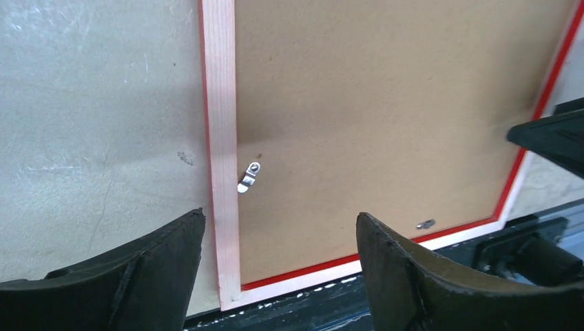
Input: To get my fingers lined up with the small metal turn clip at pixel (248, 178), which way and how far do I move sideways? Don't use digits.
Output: Left three centimetres
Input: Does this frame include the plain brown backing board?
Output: Yep
